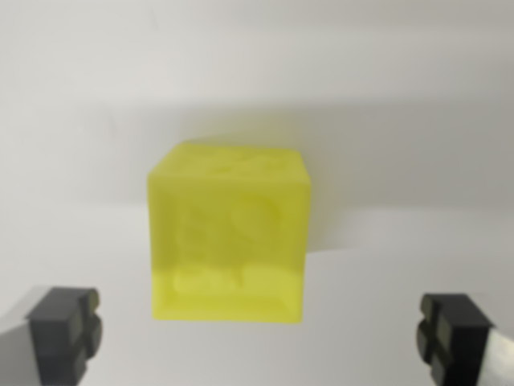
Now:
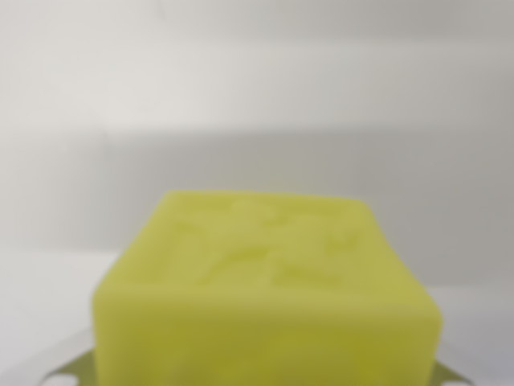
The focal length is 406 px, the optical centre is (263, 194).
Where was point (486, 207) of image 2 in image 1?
[406, 174]
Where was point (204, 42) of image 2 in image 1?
[186, 47]
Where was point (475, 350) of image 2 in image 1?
[406, 290]
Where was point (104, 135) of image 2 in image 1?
[110, 119]
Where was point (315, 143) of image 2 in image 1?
[272, 124]
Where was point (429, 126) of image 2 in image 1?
[358, 111]
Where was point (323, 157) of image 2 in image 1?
[279, 135]
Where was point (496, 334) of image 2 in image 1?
[421, 277]
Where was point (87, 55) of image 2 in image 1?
[96, 57]
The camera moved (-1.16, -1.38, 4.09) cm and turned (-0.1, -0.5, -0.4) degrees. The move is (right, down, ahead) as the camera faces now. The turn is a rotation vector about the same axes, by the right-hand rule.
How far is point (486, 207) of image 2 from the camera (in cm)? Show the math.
Same point in image 1: (406, 174)
Lens distortion: small
With the camera's turn undone = (406, 174) rotated by (0.1, 0.5, 0.4) degrees = (410, 174)
Shift in x = 410 - 486 = -76 px
Pixels from centre = 410 - 263 = 147 px
Depth = (focal length * move right - pixels from centre * move ahead) / shift = (406 * (-1.16) - 147 * 4.09) / (-76) = (-470.96 - 601.23) / (-76) = -1072.19 / (-76) = 14.1 cm
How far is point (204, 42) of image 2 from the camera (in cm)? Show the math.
Same point in image 1: (186, 47)
Lens distortion: small
With the camera's turn undone = (186, 47) rotated by (0.1, 0.5, 0.4) degrees = (191, 46)
Shift in x = 191 - 204 = -13 px
Pixels from centre = 191 - 263 = -72 px
Depth = (focal length * move right - pixels from centre * move ahead) / shift = (406 * (-1.16) - (-72) * 4.09) / (-13) = (-470.96 - (-294.48)) / (-13) = -176.48 / (-13) = 13.6 cm
